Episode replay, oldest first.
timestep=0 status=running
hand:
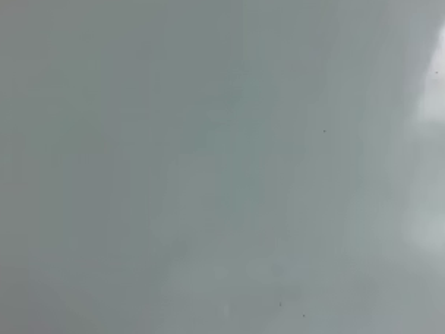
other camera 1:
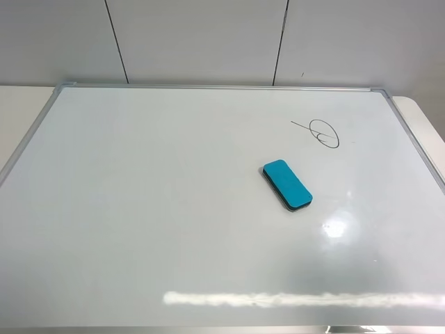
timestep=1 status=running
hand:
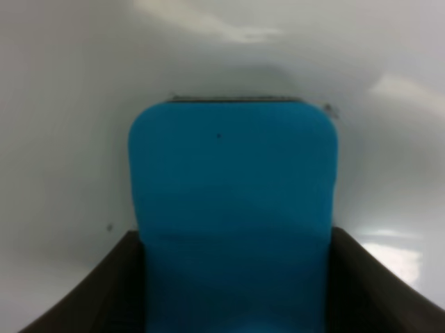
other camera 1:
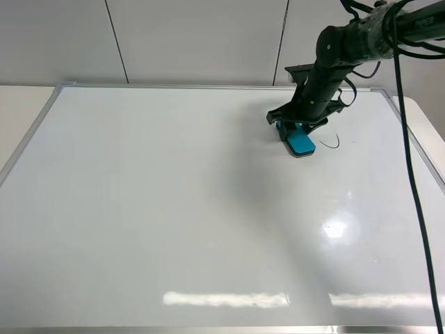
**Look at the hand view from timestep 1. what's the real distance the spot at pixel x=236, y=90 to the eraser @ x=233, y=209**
38 mm

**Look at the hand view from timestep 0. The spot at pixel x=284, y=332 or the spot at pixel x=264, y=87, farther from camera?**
the spot at pixel x=264, y=87

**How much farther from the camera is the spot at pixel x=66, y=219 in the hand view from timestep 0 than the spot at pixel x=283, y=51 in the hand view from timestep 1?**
277 mm

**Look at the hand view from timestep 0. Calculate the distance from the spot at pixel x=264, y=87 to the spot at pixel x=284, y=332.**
129 mm

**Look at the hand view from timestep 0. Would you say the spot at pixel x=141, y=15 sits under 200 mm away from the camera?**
no

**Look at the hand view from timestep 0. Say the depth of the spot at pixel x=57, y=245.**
398 mm

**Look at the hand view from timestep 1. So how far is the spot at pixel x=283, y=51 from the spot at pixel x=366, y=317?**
78 mm

